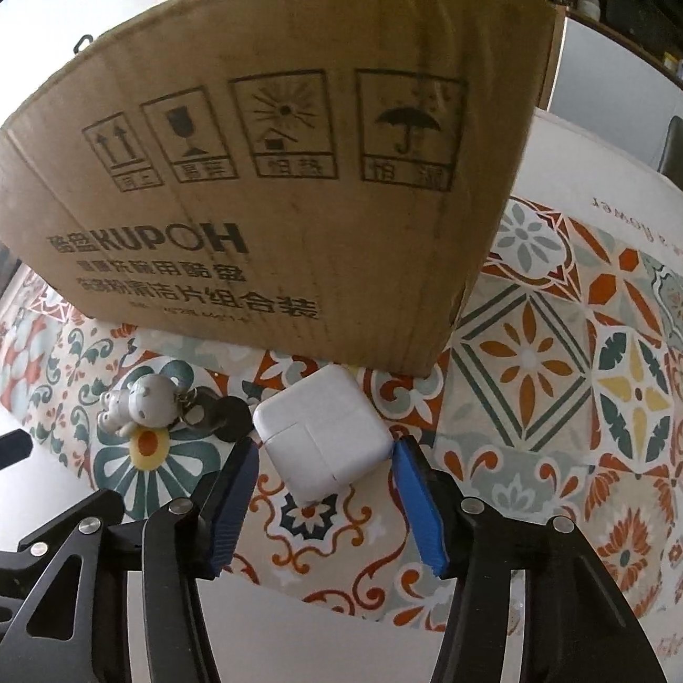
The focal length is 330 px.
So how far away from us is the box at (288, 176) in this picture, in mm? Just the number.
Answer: 57
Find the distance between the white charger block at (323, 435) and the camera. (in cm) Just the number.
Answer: 10.5
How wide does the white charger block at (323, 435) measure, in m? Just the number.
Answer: 0.039
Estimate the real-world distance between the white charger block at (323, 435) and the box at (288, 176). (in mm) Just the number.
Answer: 78
